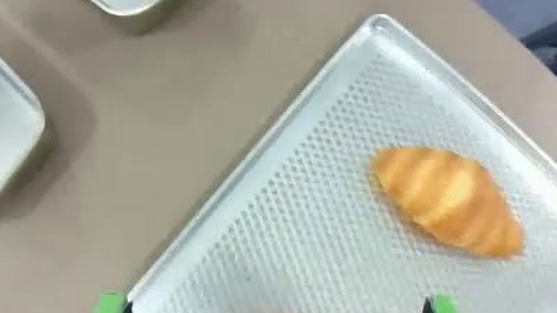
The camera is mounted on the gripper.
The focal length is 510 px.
**Question:** Tell me if the croissant at (442, 190) would slide into a 8.4 cm opening without touching the sides. Return a boolean.
**Answer:** True

